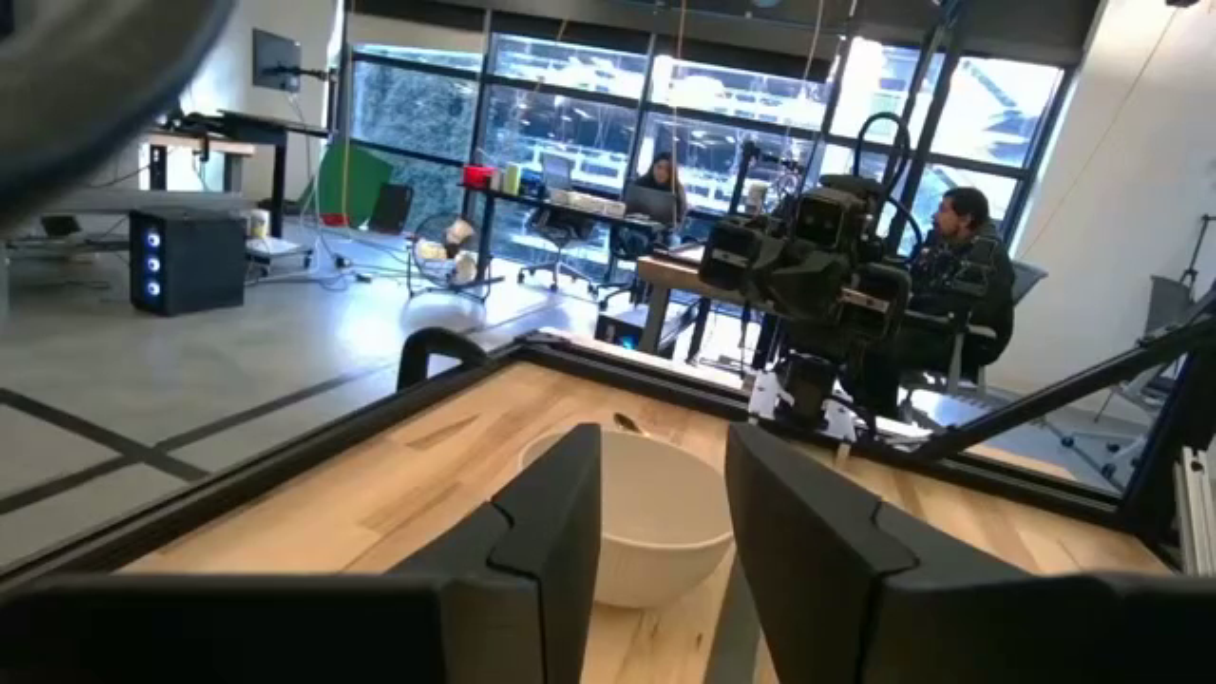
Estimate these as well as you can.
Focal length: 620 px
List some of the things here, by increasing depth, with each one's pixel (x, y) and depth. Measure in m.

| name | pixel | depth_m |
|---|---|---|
| white bowl | [665, 515] | 0.457 |
| black computer tower | [183, 261] | 3.158 |
| black office chair | [960, 379] | 3.215 |
| black desk | [236, 126] | 3.644 |
| black monitor | [276, 59] | 4.014 |
| red object | [474, 175] | 4.603 |
| laptop | [557, 171] | 4.711 |
| black office chair | [563, 228] | 4.800 |

